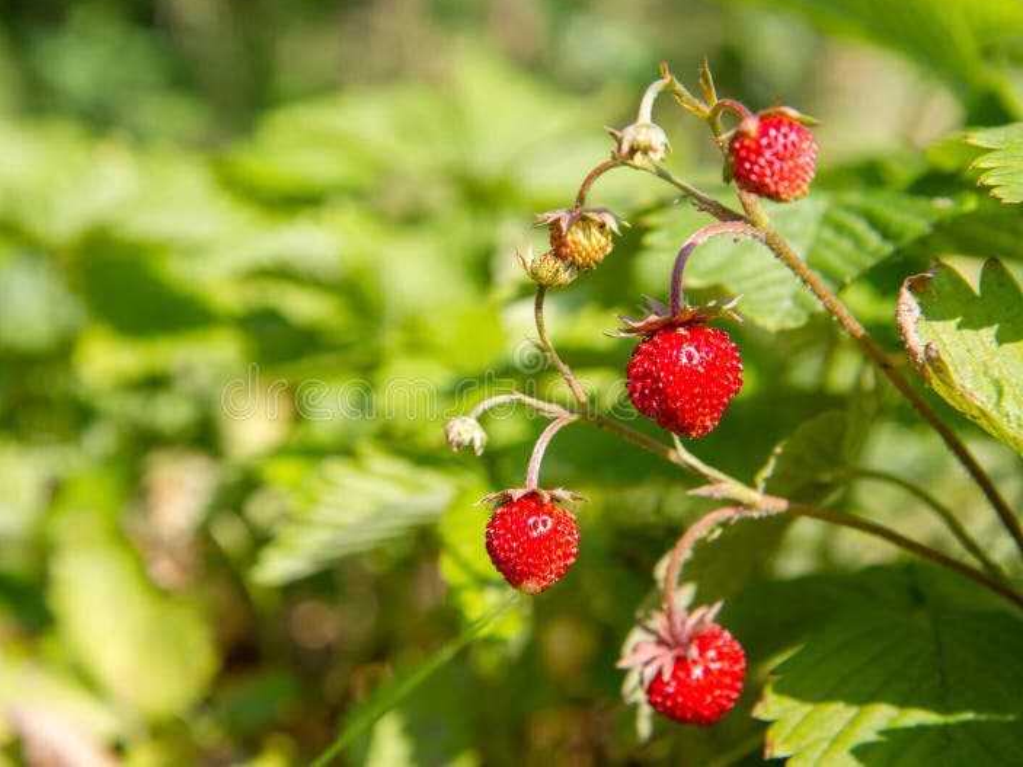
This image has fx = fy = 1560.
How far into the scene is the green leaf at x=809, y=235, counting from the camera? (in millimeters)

217mm

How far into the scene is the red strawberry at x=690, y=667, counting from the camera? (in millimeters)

173mm

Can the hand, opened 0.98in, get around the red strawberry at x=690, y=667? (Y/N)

Y

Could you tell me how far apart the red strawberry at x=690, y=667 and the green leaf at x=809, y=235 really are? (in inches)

2.8in

